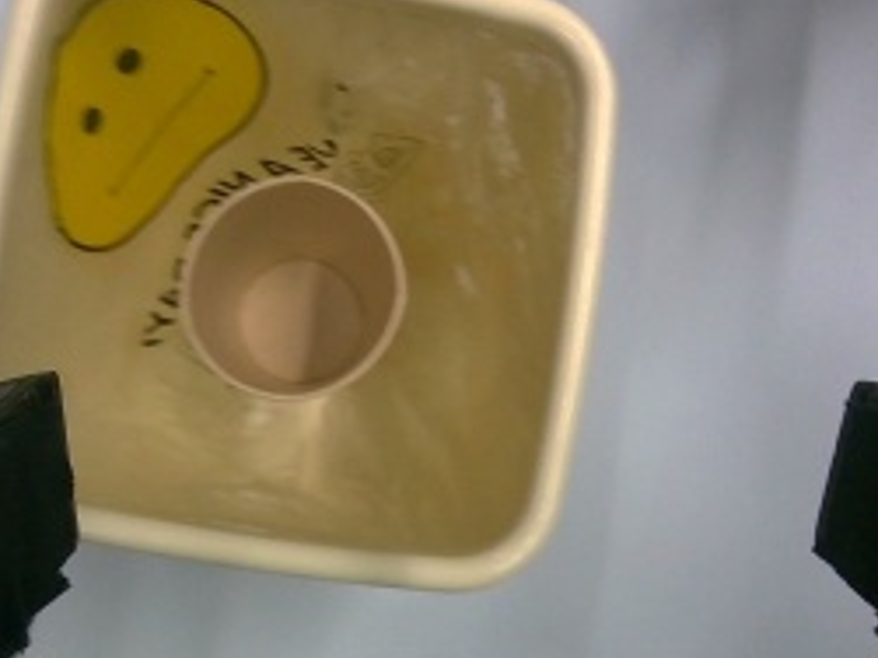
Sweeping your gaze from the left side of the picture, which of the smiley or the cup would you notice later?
the cup
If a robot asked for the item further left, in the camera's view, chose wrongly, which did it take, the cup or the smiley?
the cup
